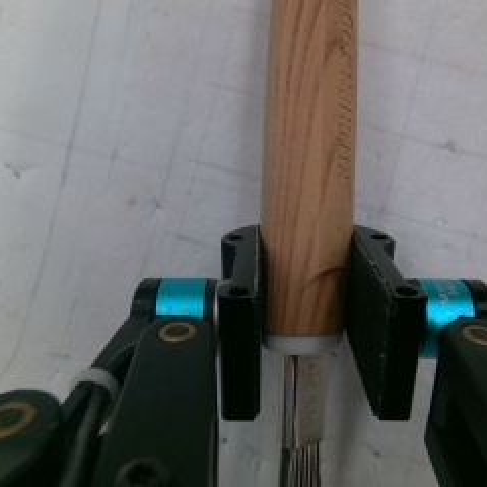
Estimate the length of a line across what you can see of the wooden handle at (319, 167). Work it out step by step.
True size ≈ 1.7 cm
Opposite edges: (264, 166), (354, 169)
Size in pixels = sqrt((354 - 264)^2 + (169 - 166)^2) = 90 px
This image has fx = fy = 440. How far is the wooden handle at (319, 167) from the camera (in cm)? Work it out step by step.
Distance from the camera = focal length * true size / size in pixels = 440 * 1.7 / 90 = 8.3 cm
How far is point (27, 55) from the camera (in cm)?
10.9
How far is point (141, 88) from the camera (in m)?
0.11
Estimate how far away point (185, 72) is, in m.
0.11
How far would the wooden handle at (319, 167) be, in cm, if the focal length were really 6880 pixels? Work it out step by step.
Distance from the camera = focal length * true size / size in pixels = 6880 * 1.7 / 90 = 130.0 cm
